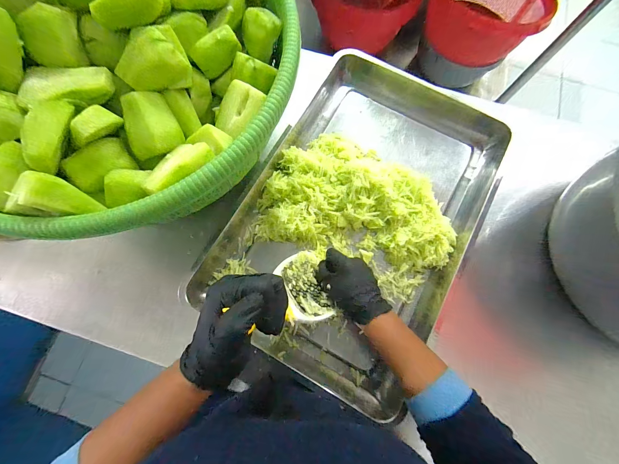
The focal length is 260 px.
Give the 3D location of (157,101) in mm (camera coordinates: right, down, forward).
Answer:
(-181, -156, 315)

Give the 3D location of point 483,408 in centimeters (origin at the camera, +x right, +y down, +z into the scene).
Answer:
(20.6, 20.9, 31.3)

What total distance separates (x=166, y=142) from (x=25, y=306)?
0.423 m

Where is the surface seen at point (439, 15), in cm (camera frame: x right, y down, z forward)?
(62.3, -103.7, 126.4)

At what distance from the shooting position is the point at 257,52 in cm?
35.2

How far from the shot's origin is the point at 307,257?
17.30 inches

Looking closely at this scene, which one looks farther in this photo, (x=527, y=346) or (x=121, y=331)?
(x=527, y=346)

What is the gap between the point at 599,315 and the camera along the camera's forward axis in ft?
1.380

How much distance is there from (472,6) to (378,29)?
1.350 ft

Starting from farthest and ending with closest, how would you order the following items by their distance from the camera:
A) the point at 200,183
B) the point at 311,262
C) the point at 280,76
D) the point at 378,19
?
1. the point at 378,19
2. the point at 311,262
3. the point at 280,76
4. the point at 200,183

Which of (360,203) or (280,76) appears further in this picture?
(360,203)

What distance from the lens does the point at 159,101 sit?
0.317 metres

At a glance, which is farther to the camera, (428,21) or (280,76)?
(428,21)

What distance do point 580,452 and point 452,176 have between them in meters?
0.552

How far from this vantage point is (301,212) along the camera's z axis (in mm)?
463

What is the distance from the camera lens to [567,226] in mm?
449

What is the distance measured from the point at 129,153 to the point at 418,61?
5.329 ft

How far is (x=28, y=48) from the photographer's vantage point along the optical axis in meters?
0.286

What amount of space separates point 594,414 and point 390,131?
0.624m

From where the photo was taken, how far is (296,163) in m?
0.475

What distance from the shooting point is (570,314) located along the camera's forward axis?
482 mm

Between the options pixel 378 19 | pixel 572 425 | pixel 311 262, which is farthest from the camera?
pixel 378 19

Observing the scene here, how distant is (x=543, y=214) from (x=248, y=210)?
573mm
